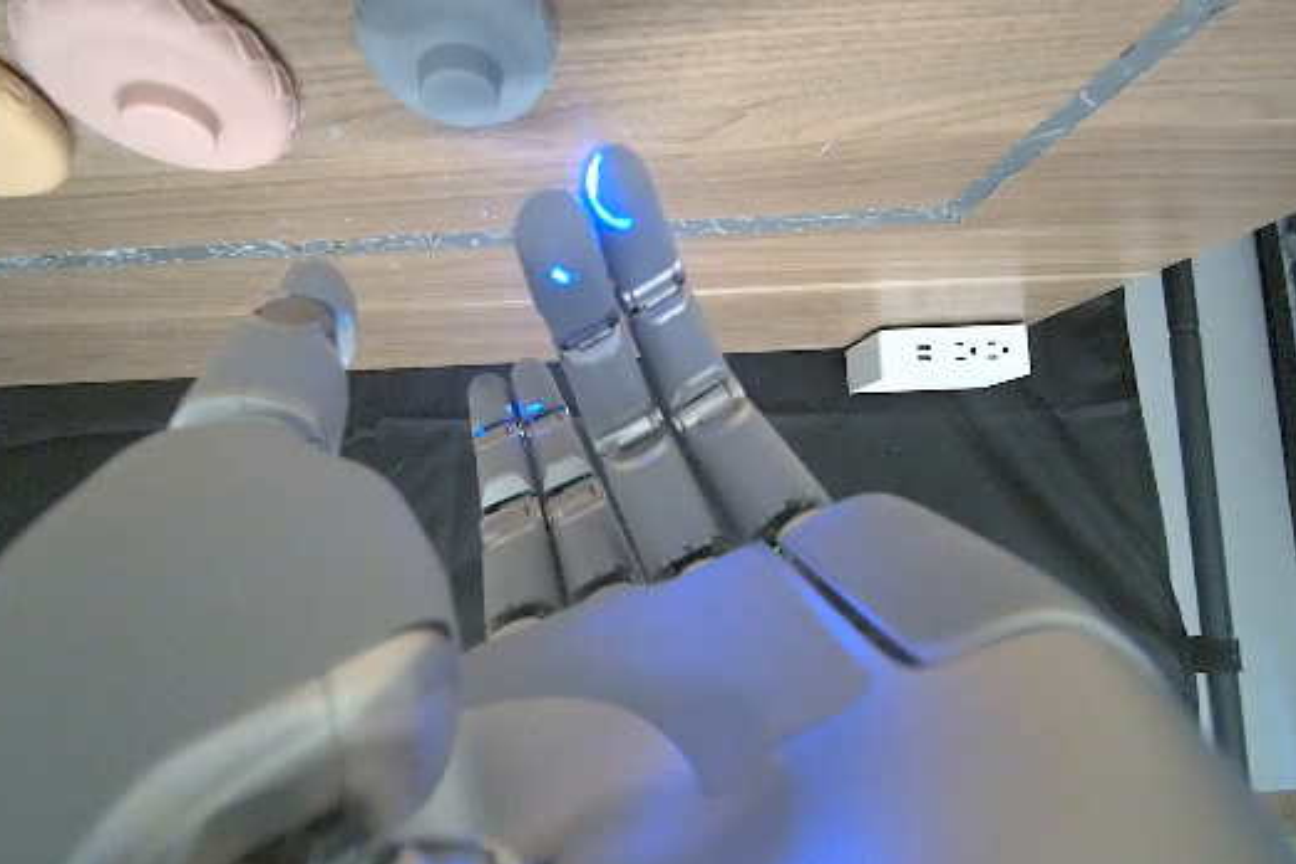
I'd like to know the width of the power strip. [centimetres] ~5.6 cm.
